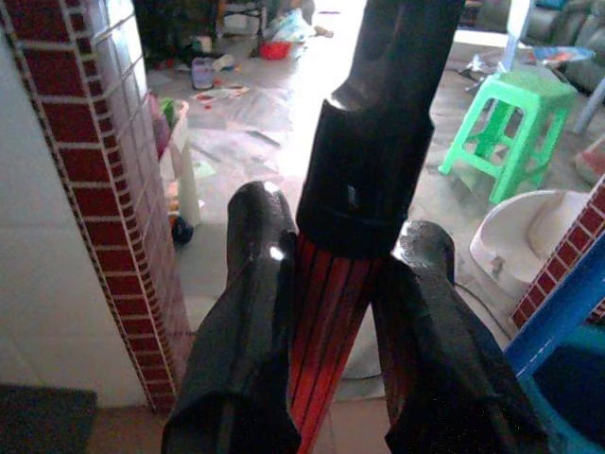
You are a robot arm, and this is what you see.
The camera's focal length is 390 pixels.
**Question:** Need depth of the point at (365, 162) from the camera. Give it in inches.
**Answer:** 2.6 in.

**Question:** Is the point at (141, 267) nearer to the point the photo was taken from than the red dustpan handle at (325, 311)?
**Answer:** No.

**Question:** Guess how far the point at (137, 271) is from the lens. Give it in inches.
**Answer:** 20.8 in.

